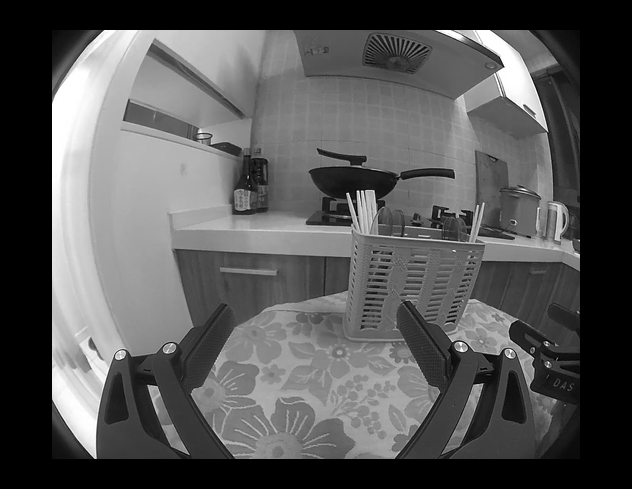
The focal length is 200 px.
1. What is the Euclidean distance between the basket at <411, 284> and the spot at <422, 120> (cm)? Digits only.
105
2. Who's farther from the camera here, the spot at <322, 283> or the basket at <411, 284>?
spot at <322, 283>
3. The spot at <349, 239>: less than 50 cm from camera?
Yes
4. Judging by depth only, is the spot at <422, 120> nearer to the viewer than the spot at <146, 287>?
No
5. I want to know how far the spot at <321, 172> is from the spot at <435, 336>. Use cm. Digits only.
59
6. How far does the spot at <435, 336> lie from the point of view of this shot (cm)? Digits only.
7
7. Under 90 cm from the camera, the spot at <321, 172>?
Yes
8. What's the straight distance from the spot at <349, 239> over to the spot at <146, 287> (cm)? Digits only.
47
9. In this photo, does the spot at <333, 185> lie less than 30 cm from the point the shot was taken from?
No
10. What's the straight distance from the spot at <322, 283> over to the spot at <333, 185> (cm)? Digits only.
32
